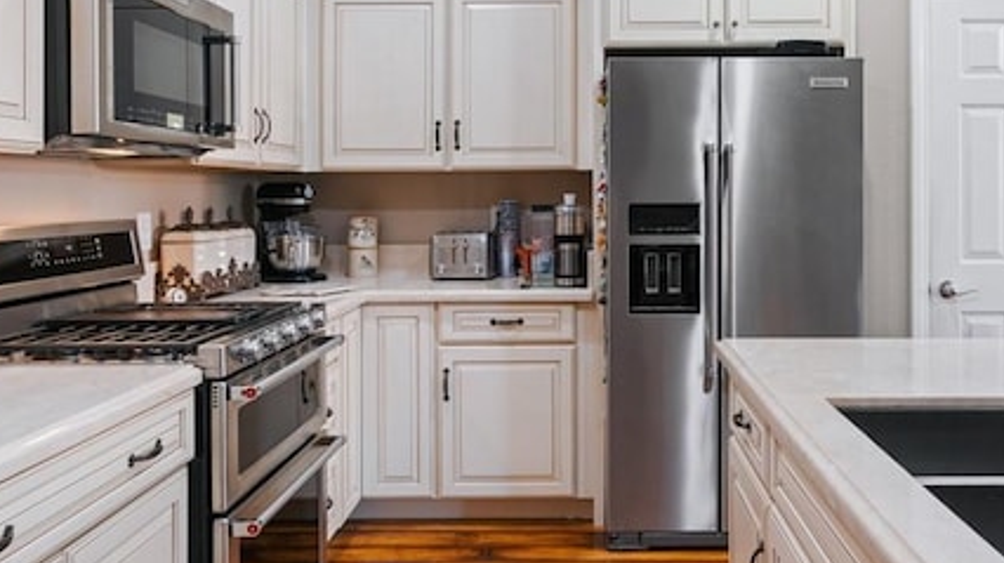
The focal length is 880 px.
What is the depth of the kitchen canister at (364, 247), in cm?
388.5
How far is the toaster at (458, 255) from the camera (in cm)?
378.7
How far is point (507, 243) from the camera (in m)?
3.86
